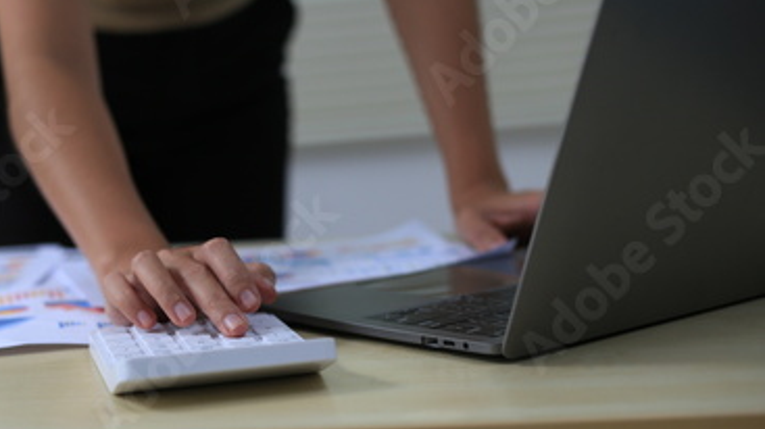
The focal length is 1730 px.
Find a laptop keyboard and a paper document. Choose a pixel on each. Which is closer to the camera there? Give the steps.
Laptop keyboard: pixel (459, 313), depth ~ 90.1 cm
Paper document: pixel (359, 257), depth ~ 116.8 cm
Comparison: 90.1 < 116.8
Closer to the camera: laptop keyboard
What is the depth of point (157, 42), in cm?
143.9
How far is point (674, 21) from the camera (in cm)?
78.4
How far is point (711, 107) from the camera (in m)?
0.829
